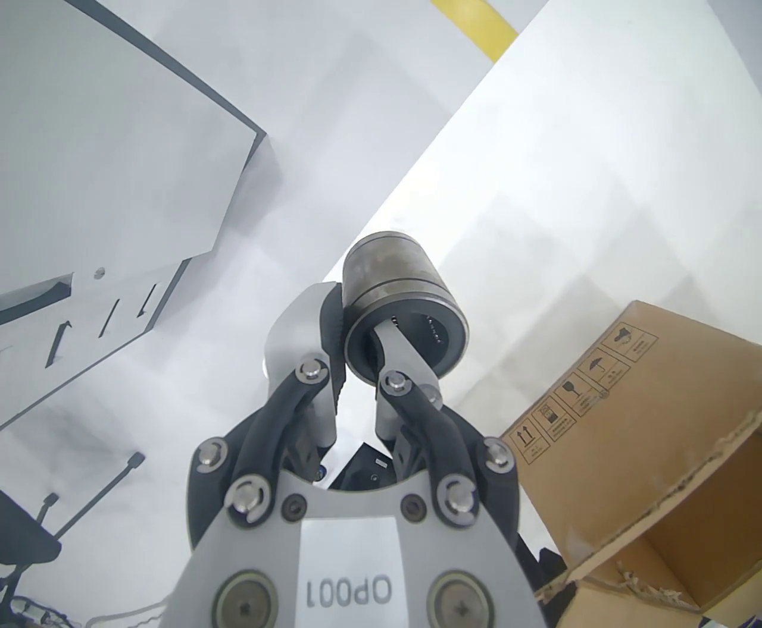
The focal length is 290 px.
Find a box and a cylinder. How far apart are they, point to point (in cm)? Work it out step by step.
Box: at (639, 457), depth ≈ 22.2 cm
Cylinder: at (393, 280), depth ≈ 12.3 cm
Offset in the image plane ≈ 25.9 cm
Depth offset = 22.2 - 12.3 = 9.9 cm
Total distance = √(offset in the image plane² + depth offset²) = √(25.9² + 9.9²) = 27.7 cm
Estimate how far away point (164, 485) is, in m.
1.223
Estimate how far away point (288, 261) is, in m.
0.890
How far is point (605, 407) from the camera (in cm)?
26.9
